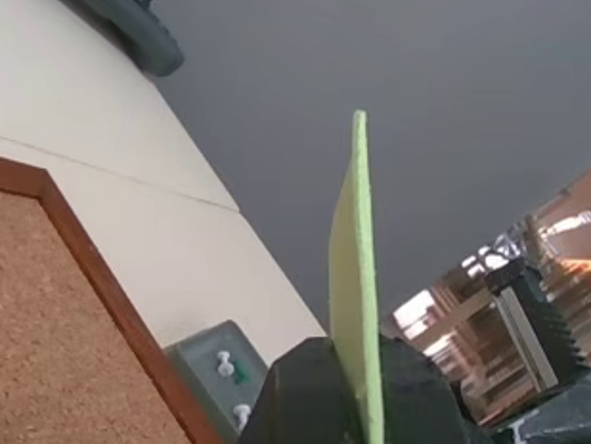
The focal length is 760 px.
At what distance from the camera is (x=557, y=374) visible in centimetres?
17.6

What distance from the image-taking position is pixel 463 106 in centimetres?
84.9

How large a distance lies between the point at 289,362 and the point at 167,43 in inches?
25.73

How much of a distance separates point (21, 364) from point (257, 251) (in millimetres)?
438

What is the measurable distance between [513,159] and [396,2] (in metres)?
0.217

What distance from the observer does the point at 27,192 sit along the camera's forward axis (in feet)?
0.975

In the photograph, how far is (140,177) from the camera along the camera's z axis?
0.487m

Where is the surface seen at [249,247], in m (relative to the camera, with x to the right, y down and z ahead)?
(-0.039, 0.023, 0.637)

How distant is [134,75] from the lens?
689 millimetres

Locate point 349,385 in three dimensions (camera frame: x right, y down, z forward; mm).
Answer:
(5, 16, 74)

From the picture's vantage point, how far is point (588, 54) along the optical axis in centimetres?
84.5

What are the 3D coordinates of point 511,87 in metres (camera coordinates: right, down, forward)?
(0.237, -0.146, 0.847)

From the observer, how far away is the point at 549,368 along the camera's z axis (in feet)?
0.584

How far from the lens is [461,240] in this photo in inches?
34.88

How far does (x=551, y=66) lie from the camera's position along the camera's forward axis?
845 millimetres
